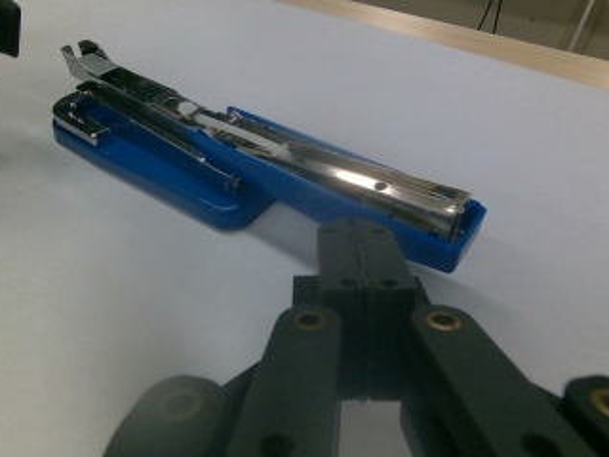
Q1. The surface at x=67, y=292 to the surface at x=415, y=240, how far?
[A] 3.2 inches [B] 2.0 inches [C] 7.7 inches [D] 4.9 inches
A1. [D]

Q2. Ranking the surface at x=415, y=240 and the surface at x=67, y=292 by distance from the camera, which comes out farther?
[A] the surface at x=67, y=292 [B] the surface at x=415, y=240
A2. [A]

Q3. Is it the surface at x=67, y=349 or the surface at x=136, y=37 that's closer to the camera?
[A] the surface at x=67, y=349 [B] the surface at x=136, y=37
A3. [A]

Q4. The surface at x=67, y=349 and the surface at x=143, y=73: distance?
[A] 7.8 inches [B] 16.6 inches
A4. [A]

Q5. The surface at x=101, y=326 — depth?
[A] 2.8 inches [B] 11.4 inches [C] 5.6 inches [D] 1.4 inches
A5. [C]

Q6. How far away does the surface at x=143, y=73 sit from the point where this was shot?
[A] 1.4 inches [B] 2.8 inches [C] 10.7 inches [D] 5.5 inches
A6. [C]

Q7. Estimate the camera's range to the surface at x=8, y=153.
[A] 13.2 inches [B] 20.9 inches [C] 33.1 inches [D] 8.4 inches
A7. [D]

